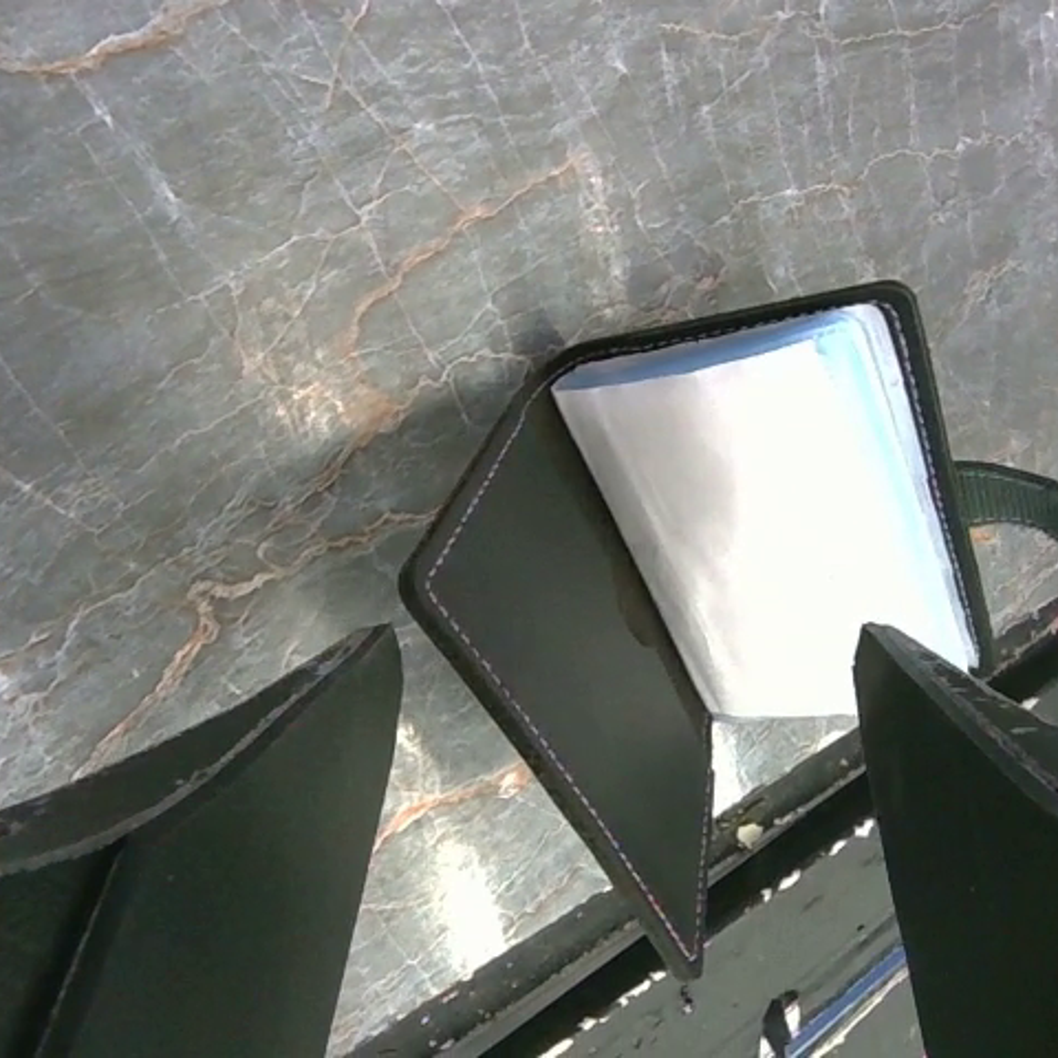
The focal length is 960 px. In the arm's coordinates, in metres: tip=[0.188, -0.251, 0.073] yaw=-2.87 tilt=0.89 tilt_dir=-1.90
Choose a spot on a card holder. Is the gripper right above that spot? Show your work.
Card holder: pixel (530, 605)
Spot straight below the gripper: (550, 617)
Error right in the picture ~ -0.005 m
Error up in the picture ~ 0.002 m
Picture right, in the arm's axes = (cos(yaw), sin(yaw)) = (cos(-2.87), sin(-2.87)) = (-0.963, -0.268)
Picture up, in the arm's axes = (-sin(yaw), cos(yaw)) = (0.268, -0.963)
Move = error right * picture right + error up * picture up = -0.005 * (-0.963, -0.268) + 0.002 * (0.268, -0.963) = (0.005, -0.001) m
New position = tip + move = (0.188, -0.251) + (0.005, -0.001) = (0.193, -0.252) m
Distance to move = sqrt(0.005**2 + (-0.001)**2) = 0.005 m
Lined up (within 0.02 m)? 0.005 < 0.02, so yes
